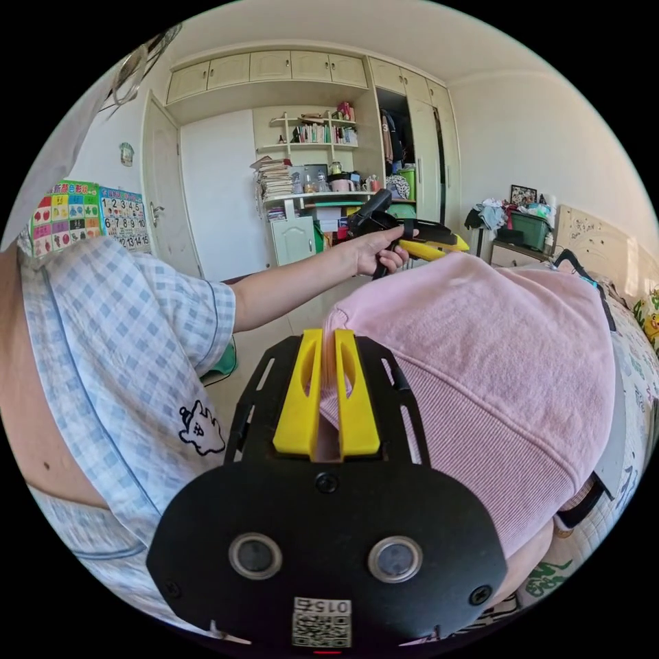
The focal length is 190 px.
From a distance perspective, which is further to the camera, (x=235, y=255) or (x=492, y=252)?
(x=235, y=255)

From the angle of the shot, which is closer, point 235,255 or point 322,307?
point 322,307

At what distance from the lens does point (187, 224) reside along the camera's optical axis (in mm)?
1974

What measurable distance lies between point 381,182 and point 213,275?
261.9 centimetres

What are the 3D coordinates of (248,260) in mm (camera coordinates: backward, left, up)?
(-2568, 1139, 1058)

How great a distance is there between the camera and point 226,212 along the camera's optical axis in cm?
211.7

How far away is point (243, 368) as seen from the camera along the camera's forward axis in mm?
1137

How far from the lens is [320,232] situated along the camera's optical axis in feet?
7.411

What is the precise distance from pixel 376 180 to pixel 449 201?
3.946 ft

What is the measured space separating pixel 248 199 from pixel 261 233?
20.44 inches

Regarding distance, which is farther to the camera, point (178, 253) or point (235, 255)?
point (235, 255)

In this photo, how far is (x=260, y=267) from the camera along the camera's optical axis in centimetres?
263.7

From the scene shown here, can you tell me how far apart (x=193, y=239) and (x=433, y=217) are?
3.414m

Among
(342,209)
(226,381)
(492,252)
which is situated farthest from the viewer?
(342,209)

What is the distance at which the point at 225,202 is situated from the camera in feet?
6.715

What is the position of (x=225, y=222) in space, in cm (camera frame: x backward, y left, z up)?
(-218.6, 139.3, 151.2)

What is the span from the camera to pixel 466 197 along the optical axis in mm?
2045

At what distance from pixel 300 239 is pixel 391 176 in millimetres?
1482

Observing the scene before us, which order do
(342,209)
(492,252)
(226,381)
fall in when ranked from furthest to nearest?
(342,209), (492,252), (226,381)

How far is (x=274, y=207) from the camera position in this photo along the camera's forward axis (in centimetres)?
196.4

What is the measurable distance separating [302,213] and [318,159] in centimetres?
96.3

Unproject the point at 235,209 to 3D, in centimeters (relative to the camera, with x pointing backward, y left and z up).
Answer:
(-212.8, 124.5, 167.7)

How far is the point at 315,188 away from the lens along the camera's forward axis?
186.4cm
